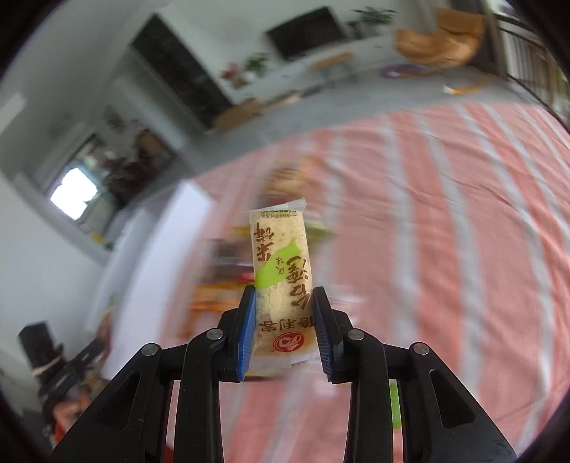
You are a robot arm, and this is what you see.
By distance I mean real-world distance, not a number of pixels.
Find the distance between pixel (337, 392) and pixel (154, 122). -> 473 centimetres
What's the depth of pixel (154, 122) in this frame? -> 337 centimetres.
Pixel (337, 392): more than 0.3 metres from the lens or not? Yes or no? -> No.
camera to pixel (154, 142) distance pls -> Close to 344 centimetres.
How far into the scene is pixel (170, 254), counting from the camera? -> I'd estimate 41 centimetres.
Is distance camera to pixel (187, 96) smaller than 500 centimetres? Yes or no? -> Yes.
